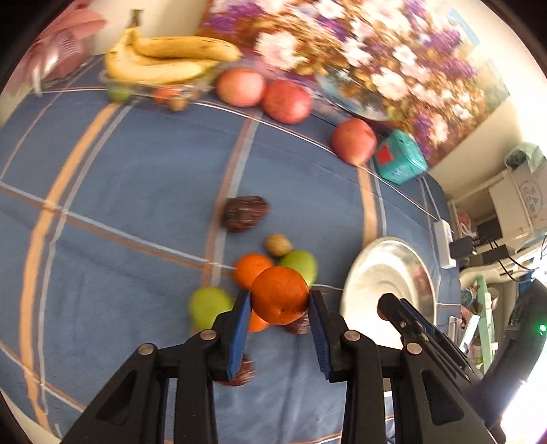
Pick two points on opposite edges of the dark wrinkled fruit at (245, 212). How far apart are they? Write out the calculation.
True size ~ 3.8 cm
Endpoints: (245, 195), (245, 231)
Size in the image = 231 - 195 = 36 px
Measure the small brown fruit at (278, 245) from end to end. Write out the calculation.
True size ~ 2.5 cm
Endpoints: (271, 235), (284, 255)
Size in the image = sqrt((284 - 271)**2 + (255 - 235)**2) = 24 px
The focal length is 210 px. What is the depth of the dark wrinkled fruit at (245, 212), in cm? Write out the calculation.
Depth = focal length * true size / size in the image = 210 * 3.8 / 36 = 22.2 cm
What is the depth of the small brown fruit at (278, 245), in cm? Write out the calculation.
Depth = focal length * true size / size in the image = 210 * 2.5 / 24 = 21.9 cm
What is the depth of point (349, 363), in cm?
6.5
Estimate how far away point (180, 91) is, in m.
0.209
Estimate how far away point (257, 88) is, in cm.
25.6
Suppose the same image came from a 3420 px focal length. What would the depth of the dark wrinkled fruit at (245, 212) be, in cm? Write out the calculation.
Depth = focal length * true size / size in the image = 3420 * 3.8 / 36 = 361.0 cm
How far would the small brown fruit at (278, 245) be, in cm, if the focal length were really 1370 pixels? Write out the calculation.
Depth = focal length * true size / size in the image = 1370 * 2.5 / 24 = 142.7 cm
